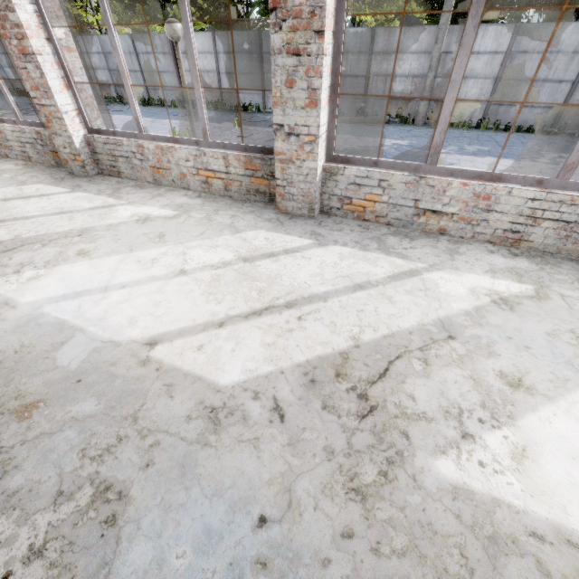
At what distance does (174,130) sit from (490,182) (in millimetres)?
13134

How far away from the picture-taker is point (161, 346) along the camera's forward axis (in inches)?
94.2

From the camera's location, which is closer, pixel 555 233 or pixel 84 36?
pixel 555 233

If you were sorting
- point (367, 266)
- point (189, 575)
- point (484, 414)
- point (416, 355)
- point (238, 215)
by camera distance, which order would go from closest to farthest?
point (189, 575) < point (484, 414) < point (416, 355) < point (367, 266) < point (238, 215)

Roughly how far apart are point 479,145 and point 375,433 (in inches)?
542

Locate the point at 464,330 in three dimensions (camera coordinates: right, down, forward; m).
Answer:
(1.52, 0.36, 2.51)

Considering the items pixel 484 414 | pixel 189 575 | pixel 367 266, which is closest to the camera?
pixel 189 575

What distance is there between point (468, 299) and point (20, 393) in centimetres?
379

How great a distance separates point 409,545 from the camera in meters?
1.43

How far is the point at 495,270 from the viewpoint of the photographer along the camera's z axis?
10.4 feet

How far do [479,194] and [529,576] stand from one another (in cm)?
330

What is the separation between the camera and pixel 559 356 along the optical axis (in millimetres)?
2289

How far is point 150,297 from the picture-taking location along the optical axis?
287 centimetres

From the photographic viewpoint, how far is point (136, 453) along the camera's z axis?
1.77 m

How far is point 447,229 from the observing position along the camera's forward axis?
12.1 feet

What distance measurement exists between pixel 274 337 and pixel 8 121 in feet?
25.1

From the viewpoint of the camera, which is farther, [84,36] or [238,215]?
[84,36]

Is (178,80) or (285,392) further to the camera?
(178,80)

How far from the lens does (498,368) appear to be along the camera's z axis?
7.25ft

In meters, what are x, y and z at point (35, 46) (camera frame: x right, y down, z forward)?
(-3.77, -3.61, 4.30)

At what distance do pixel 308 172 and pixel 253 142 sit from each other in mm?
9761

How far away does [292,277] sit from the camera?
122 inches

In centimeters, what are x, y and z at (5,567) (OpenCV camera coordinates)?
(-135, 133, 138)
